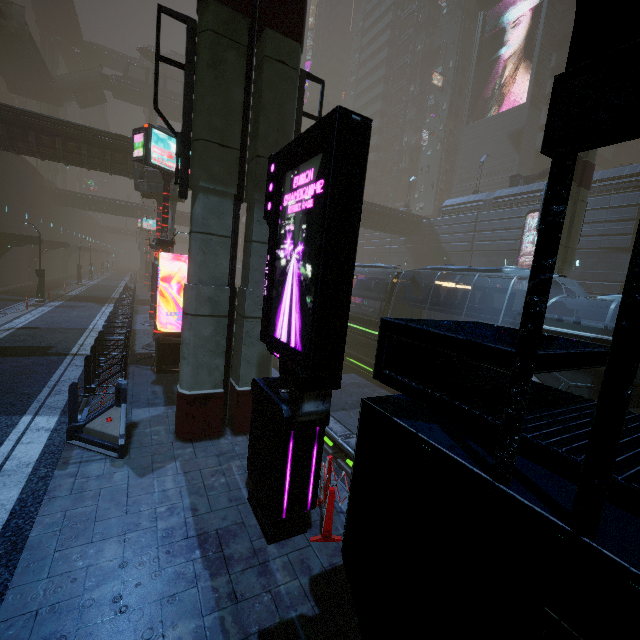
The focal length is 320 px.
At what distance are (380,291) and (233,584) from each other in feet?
48.4

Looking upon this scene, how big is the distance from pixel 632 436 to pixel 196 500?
20.0 feet

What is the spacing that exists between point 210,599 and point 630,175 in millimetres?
31649

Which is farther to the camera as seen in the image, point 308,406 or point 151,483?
point 151,483

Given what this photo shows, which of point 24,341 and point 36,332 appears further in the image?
point 36,332

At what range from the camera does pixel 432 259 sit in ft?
118

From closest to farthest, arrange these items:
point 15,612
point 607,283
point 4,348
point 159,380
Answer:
1. point 15,612
2. point 159,380
3. point 4,348
4. point 607,283

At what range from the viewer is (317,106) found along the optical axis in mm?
64250

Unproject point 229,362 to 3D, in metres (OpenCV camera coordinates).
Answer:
(-2.26, 1.06, 8.00)

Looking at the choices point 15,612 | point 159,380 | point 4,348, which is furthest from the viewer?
point 4,348

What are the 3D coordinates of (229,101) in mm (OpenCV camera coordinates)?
(-1864, -4500, 6590)

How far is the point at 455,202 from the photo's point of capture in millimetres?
34000

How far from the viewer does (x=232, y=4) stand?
6.30m

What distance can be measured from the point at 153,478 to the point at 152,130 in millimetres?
12976

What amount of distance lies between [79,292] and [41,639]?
36.2 metres

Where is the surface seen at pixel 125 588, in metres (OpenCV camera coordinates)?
(-2.44, 3.36, 4.01)

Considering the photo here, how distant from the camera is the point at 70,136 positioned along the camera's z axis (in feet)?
68.9

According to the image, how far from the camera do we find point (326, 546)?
16.3 feet

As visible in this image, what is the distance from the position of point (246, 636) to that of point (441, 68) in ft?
223

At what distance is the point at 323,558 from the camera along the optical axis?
4.75 meters

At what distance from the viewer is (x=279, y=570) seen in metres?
4.48

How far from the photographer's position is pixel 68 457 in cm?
642

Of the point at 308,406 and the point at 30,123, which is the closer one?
the point at 308,406
